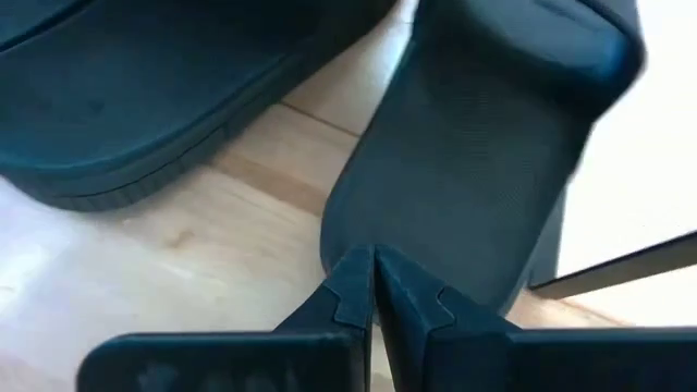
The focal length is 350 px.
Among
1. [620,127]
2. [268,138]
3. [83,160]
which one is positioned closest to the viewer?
[83,160]

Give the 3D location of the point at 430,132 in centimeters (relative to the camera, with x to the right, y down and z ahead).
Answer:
(3.7, -2.8, 15.9)

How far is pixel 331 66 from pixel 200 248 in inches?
4.33

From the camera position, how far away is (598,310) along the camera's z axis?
0.474ft

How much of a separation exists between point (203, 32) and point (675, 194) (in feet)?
0.78

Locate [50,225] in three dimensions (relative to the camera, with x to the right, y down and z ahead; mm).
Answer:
(-115, 12, 135)

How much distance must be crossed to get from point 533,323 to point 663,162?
12.1 centimetres

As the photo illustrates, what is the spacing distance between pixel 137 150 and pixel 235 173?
40 mm

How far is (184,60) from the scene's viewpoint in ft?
0.47

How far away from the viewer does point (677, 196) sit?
174 mm

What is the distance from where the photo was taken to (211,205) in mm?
146

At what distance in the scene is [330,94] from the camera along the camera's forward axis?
175 mm

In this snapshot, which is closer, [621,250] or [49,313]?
[49,313]

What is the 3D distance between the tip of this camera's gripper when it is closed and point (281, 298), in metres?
0.05

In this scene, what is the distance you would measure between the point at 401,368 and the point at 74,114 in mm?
141

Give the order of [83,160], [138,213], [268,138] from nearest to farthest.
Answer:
[83,160] < [138,213] < [268,138]

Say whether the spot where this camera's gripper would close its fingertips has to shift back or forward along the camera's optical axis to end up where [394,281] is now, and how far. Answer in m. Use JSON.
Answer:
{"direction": "back", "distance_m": 0.029}

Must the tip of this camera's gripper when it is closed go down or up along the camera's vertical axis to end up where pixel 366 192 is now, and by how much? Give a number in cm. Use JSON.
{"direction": "up", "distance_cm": 1.9}

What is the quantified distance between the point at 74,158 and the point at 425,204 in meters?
0.13

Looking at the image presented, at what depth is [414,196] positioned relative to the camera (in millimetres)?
145

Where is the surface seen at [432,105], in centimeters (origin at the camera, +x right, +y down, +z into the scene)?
(4.0, -4.2, 16.5)

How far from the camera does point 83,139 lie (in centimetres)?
12.4

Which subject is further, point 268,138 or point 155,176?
point 268,138

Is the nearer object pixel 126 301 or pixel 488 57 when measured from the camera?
pixel 126 301

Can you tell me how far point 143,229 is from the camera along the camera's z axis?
0.454 ft

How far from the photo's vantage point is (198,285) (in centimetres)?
13.2

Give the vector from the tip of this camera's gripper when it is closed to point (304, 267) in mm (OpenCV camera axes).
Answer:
(-28, 10, 30)
